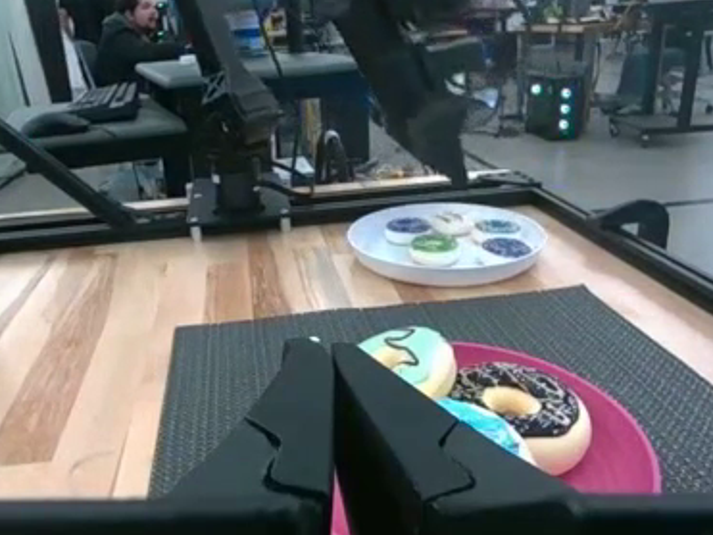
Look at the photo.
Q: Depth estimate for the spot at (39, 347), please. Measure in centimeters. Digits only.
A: 48.8
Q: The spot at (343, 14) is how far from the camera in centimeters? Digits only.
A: 59.0
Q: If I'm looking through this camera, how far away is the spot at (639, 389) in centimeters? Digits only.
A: 42.9
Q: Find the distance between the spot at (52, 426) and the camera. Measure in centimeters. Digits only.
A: 38.9
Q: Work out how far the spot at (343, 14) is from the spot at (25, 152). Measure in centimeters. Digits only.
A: 38.7
